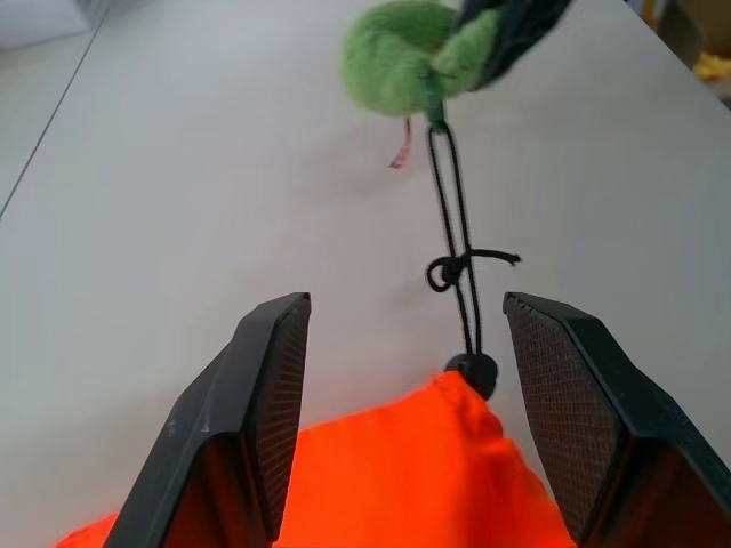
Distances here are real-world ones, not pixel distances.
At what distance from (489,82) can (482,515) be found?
0.452ft

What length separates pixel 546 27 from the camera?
0.150 meters

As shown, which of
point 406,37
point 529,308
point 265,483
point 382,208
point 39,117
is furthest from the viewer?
point 39,117

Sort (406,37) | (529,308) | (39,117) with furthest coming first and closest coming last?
(39,117), (406,37), (529,308)

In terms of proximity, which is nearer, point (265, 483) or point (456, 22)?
point (265, 483)

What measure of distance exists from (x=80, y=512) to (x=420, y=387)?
4.69 inches

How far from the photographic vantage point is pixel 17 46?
36.0 cm

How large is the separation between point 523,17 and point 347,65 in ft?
0.196

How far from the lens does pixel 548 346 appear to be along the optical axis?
8.1 centimetres

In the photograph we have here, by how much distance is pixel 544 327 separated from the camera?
0.273ft

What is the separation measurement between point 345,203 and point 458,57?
0.275ft

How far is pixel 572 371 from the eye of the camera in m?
0.072

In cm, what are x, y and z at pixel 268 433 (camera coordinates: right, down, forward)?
(-1.5, 2.4, 6.8)

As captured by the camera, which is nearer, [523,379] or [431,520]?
[523,379]

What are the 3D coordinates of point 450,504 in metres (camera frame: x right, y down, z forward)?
(0.024, 0.064, 0.125)

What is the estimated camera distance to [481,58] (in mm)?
145

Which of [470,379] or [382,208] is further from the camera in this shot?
[382,208]

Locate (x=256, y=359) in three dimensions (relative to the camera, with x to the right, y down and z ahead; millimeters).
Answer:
(-17, 13, 70)

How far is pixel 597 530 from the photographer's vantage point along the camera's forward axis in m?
0.066

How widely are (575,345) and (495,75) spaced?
11.5cm

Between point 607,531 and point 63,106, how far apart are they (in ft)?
1.197

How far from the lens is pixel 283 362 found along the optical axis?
7.7cm

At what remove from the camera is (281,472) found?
0.242 ft
